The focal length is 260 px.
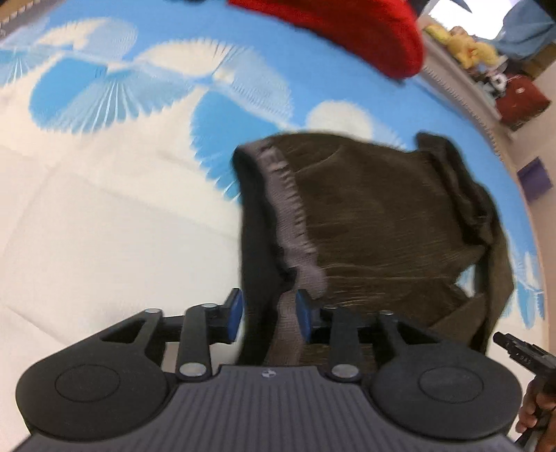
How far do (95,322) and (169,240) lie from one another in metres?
0.108

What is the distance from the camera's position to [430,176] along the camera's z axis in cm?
45.7

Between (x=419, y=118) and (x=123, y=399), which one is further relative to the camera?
(x=419, y=118)

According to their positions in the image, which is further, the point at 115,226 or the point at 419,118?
the point at 419,118

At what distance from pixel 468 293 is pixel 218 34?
735 mm

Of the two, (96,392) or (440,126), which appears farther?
(440,126)

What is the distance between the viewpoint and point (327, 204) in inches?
11.96

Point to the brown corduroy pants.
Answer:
(382,223)

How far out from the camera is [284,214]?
0.278 m

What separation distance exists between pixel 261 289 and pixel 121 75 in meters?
0.368

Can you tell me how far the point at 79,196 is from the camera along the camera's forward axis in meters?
0.208

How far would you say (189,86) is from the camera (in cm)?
31.9

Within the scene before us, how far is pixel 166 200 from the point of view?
246 millimetres

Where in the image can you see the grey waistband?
(290, 209)

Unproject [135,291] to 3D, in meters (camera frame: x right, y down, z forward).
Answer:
(-0.125, 0.054, 0.203)

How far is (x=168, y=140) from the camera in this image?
27.3 centimetres

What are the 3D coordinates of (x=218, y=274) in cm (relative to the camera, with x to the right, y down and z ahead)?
(-5.3, 4.1, 24.0)

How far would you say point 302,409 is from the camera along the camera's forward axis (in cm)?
4.7

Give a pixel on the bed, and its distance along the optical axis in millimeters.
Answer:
(104, 226), 211 millimeters

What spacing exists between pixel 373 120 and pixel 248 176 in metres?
0.341
